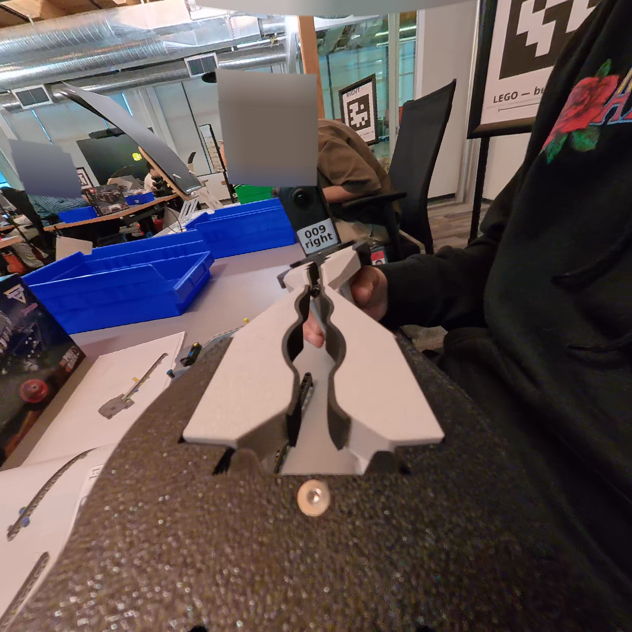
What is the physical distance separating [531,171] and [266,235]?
60.0cm

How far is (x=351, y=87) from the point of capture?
1.315m

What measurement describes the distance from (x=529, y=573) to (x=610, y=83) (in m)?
0.298

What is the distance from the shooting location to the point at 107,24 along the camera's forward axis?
3788 mm

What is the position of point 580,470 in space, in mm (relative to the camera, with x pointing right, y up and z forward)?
(172, -100, 173)

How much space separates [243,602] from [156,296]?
48.7 centimetres

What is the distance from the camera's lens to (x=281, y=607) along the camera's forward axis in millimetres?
38

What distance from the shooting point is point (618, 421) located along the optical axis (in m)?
0.157

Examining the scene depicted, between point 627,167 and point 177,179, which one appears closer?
point 627,167

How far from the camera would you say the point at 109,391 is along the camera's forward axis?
326 mm

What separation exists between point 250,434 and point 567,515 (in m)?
0.226

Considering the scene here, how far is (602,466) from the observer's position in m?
0.152

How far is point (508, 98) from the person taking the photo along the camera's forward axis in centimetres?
51.1

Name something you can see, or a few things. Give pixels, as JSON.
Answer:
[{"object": "long black studded lego beam", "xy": [301, 400]}]

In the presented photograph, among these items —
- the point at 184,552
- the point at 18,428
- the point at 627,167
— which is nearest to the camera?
the point at 184,552

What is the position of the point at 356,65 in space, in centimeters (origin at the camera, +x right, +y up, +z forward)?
(73.7, 457.1, 484.8)

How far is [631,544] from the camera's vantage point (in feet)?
0.471

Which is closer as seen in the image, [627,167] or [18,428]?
[627,167]
